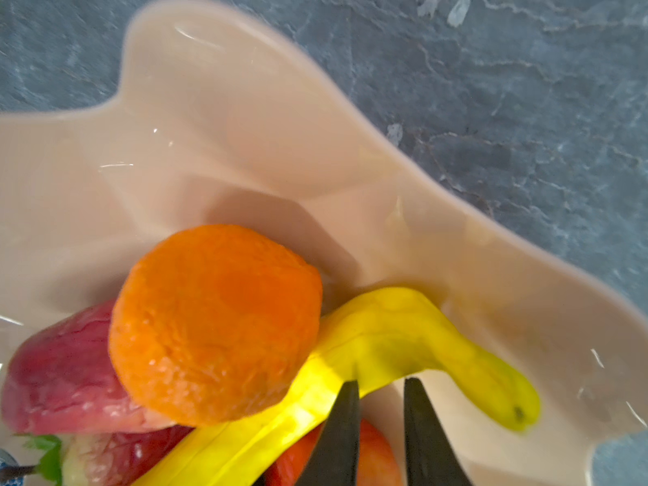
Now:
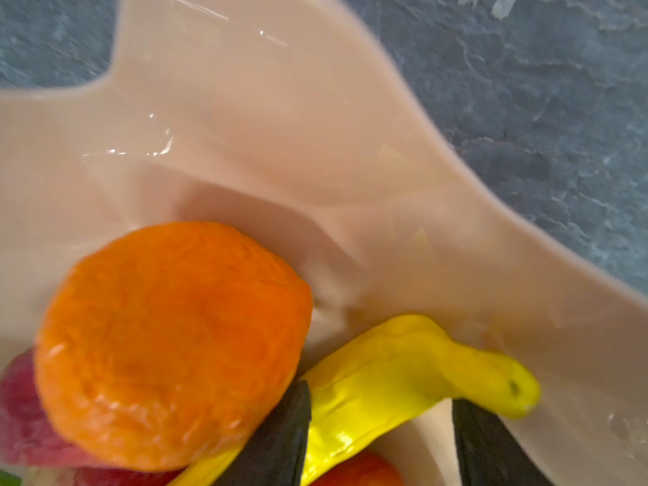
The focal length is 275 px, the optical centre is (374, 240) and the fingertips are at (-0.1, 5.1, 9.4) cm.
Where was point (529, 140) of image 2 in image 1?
[489, 133]
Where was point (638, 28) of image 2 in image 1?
[578, 28]
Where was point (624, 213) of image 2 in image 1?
[580, 194]
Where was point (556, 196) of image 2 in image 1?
[518, 182]
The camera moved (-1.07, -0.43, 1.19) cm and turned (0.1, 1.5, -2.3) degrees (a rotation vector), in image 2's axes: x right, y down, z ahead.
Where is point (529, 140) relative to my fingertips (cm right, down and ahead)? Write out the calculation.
In image 1: (489, 133)
Lens distortion: small
With the camera's turn undone = (489, 133) rotated by (-0.1, -1.5, 2.3) degrees = (485, 139)
Parallax in x = 485 - 529 = -44 px
Pixels from centre = 485 - 374 = 111 px
Depth = (focal length × move right - pixels from centre × move ahead) / parallax = (275 × (-1.07) - 111 × 1.19) / (-44) = (-294.25 - 132.09) / (-44) = -426.34 / (-44) = 9.7 cm
Right of the camera ≈ 5.4 cm
Down from the camera ≈ -3.3 cm
Offset = (right, down, depth) - fingertips = (5.4, -3.3, 9.7) - (-0.1, 5.1, 9.4) = (5.5, -8.4, 0.3) cm
Between the fingers? no
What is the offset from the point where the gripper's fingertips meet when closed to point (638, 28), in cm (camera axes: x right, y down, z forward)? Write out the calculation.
In image 1: (578, 28)
Lens distortion: small
With the camera's turn undone = (578, 28) rotated by (-0.1, -1.5, 2.3) degrees = (575, 41)
Parallax in x = 575 - 638 = -63 px
Pixels from centre = 575 - 374 = 201 px
Depth = (focal length × move right - pixels from centre × move ahead) / parallax = (275 × (-1.07) - 201 × 1.19) / (-63) = (-294.25 - 239.19) / (-63) = -533.44 / (-63) = 8.5 cm
Right of the camera ≈ 8.1 cm
Down from the camera ≈ -6.1 cm
Offset = (right, down, depth) - fingertips = (8.1, -6.1, 8.5) - (-0.1, 5.1, 9.4) = (8.2, -11.2, -0.9) cm
Between the fingers? no
